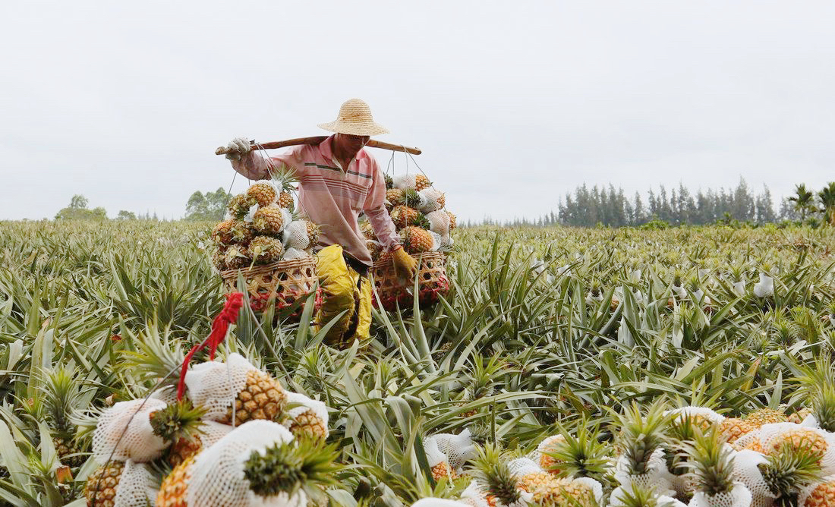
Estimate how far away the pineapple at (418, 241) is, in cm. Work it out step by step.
Edges: (400, 240), (434, 240)
Actual size ≈ 22.7 cm
Size in pixels = 434 − 400 = 34 px
Focal length ≈ 600 px
Depth = focal length × actual size / size in pixels = 600 × 22.7 / 34 = 400.6 cm
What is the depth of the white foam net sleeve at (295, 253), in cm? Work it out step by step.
Edges: (282, 258), (309, 254)
Actual size ≈ 14.6 cm
Size in pixels = √((309 − 282)² + (258 − 254)²) = 27 px
Depth = focal length × actual size / size in pixels = 600 × 14.6 / 27 = 324.4 cm
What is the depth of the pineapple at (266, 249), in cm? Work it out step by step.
Edges: (248, 249), (283, 249)
Actual size ≈ 18.1 cm
Size in pixels = 283 − 248 = 35 px
Depth = focal length × actual size / size in pixels = 600 × 18.1 / 35 = 310.3 cm
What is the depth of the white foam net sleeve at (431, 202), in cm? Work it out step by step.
Edges: (418, 204), (445, 204)
Actual size ≈ 19.3 cm
Size in pixels = 445 − 418 = 27 px
Depth = focal length × actual size / size in pixels = 600 × 19.3 / 27 = 428.9 cm
